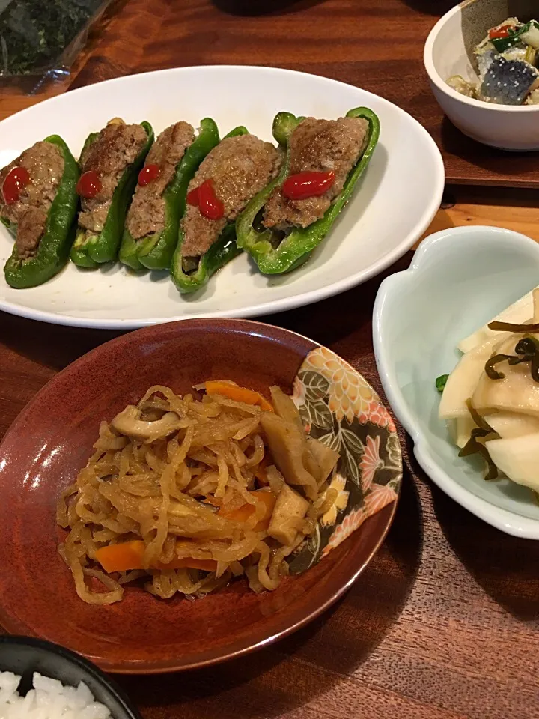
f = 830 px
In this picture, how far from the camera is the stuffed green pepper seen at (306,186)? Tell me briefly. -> I'd say 35.3 centimeters.
